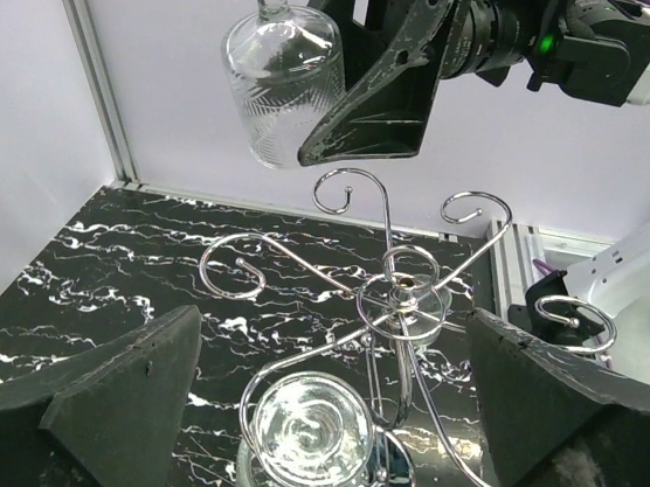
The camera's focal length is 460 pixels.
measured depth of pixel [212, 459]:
20.4 inches
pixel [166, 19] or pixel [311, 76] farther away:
Pixel [166, 19]
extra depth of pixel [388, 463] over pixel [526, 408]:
16.1 inches
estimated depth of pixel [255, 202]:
34.7 inches
